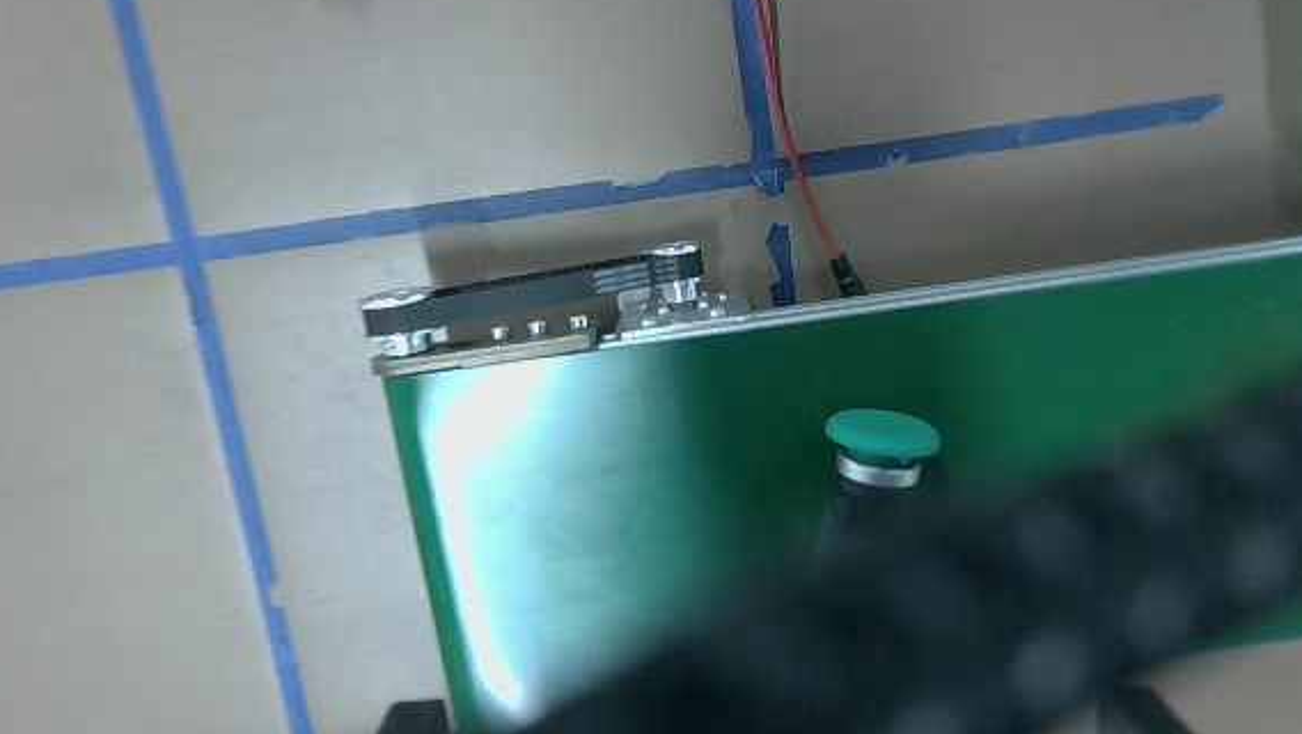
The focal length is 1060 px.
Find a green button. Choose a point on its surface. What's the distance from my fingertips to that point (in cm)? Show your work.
Where the fingertips would meet: pixel (762, 718), depth ≈ 16.0 cm
Green button: pixel (881, 436), depth ≈ 37.4 cm
Ahead = object depth - fingertip depth = 37.4 - 16.0 = 21.4 cm
Right of the fingertips ≈ 5.8 cm
Down from the fingertips ≈ -2.2 cm
Distance = sqrt(ahead^2 + right^2 + down^2) = sqrt(21.4^2 + 5.8^2 + (-2.2)^2) = 22.3 cm
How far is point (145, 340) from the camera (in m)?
0.440
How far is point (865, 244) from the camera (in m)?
0.437
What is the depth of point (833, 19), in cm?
41.8
